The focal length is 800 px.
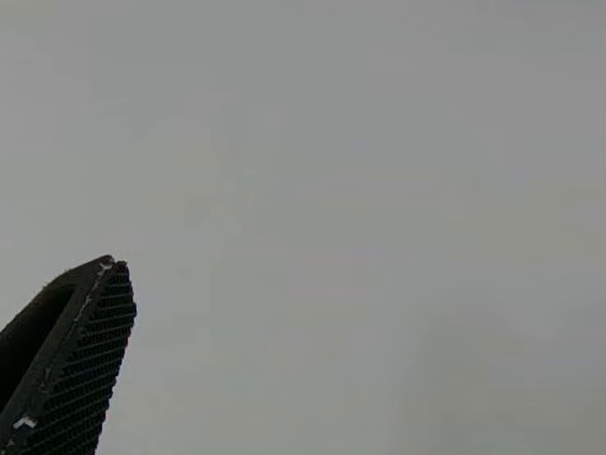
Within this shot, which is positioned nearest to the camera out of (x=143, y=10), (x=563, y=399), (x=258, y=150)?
(x=563, y=399)

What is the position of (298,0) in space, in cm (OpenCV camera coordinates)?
(-0.1, -9.1, 33.7)

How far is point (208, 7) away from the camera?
33.3cm

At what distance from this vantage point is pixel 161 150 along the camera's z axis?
281 millimetres

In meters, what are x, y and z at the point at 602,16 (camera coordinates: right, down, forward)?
(0.125, -0.087, 0.332)

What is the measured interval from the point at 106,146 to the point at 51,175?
0.068 ft

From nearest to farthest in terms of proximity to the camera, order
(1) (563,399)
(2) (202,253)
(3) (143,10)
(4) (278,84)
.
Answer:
(1) (563,399) → (2) (202,253) → (4) (278,84) → (3) (143,10)

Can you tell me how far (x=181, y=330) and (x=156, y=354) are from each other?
10 mm

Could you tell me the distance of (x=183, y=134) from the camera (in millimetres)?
285

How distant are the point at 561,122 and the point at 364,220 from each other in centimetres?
8.8

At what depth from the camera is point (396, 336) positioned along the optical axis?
0.230 meters

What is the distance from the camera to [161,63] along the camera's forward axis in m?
0.311

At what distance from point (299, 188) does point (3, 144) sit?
4.00 inches

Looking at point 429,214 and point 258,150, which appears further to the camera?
point 258,150

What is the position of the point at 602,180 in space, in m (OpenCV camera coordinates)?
(0.103, -0.016, 0.270)

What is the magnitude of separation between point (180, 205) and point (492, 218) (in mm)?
101

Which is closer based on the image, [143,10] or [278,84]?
[278,84]

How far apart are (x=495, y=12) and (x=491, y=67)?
0.116 ft

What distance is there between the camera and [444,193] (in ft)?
0.876

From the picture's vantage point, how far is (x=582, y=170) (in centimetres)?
27.4

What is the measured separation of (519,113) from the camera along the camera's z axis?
0.961 ft

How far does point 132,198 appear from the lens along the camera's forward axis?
266 millimetres
